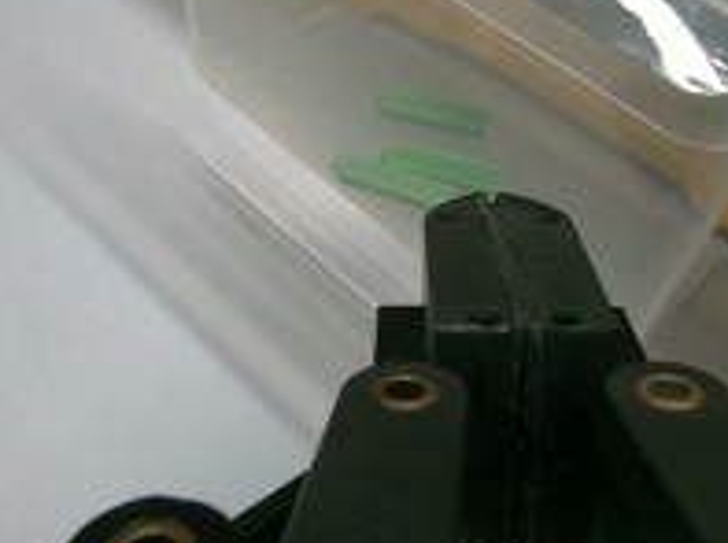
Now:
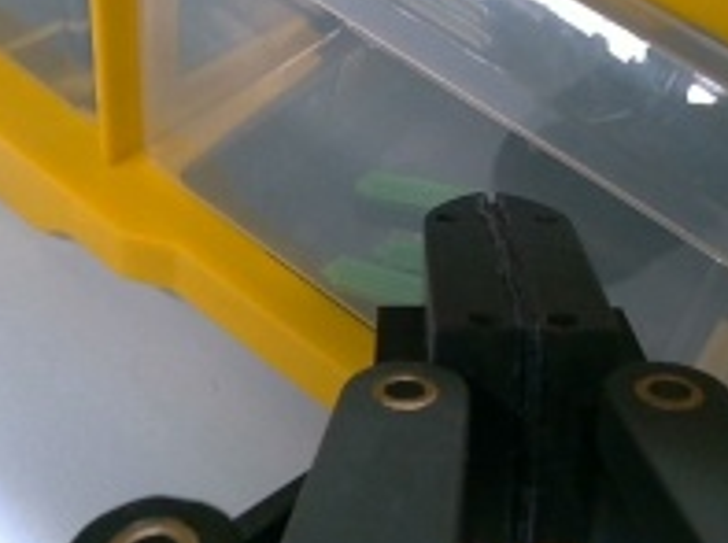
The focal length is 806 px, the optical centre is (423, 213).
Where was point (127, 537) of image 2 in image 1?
on the gripper
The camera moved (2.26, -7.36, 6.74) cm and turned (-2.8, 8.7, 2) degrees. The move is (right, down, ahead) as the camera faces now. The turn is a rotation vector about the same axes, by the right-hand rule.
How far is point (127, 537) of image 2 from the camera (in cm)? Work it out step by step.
In image 1: it moves with the camera, so can't triangulate
Depth by eye ≈ 5.6 cm
